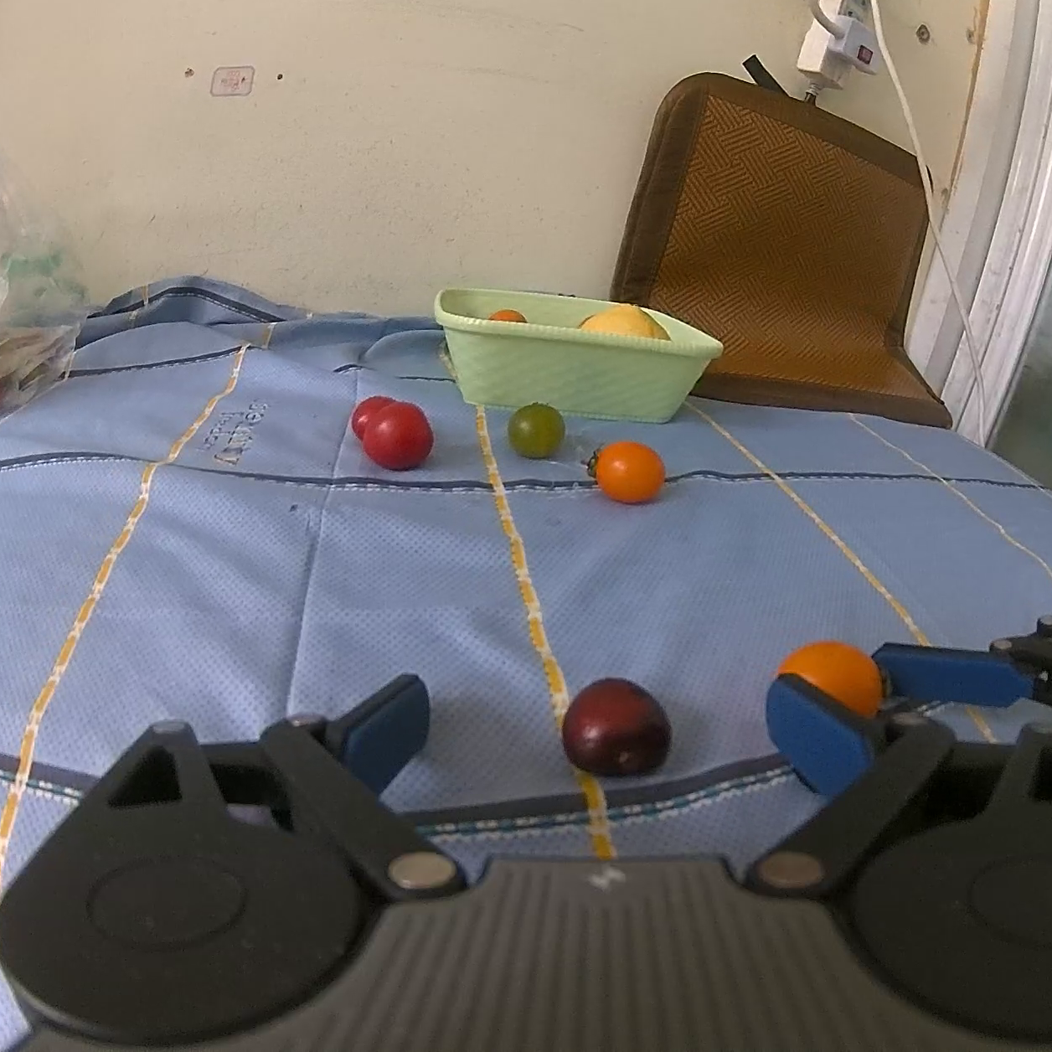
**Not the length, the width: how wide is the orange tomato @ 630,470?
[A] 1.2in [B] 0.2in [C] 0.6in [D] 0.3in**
[A]

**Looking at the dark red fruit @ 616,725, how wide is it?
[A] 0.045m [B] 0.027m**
[B]

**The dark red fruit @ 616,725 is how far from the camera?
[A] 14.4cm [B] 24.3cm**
[A]

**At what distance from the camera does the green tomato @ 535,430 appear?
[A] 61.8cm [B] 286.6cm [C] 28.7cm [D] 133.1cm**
[C]

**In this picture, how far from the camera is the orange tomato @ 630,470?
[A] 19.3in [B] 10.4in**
[B]

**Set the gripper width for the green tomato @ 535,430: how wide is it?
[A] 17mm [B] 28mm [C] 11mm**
[B]

